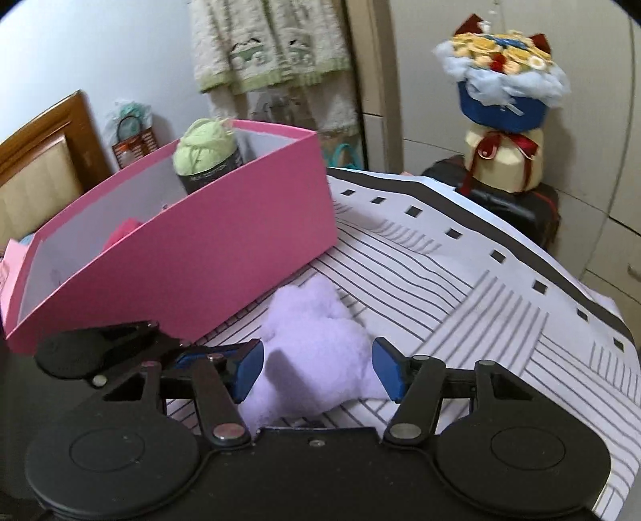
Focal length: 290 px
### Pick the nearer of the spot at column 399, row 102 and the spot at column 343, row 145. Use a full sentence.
Comparing the spot at column 399, row 102 with the spot at column 343, row 145, the nearer to the camera is the spot at column 399, row 102.

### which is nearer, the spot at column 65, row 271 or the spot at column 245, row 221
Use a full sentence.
Of the spot at column 65, row 271 and the spot at column 245, row 221, the camera is closer to the spot at column 245, row 221.

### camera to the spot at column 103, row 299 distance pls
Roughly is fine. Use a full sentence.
Seen from the camera, the spot at column 103, row 299 lies at a depth of 16 centimeters.

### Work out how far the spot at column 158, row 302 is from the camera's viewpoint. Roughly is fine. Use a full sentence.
The spot at column 158, row 302 has a depth from the camera of 19 centimeters.

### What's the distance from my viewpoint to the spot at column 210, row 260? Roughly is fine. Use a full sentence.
The distance between the lens and the spot at column 210, row 260 is 20 centimeters.

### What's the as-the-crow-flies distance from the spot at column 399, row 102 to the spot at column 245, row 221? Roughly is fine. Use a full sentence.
The segment joining the spot at column 399, row 102 and the spot at column 245, row 221 has a length of 88 centimeters.

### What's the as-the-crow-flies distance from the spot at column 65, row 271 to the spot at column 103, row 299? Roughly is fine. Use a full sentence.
The distance from the spot at column 65, row 271 to the spot at column 103, row 299 is 21 centimeters.

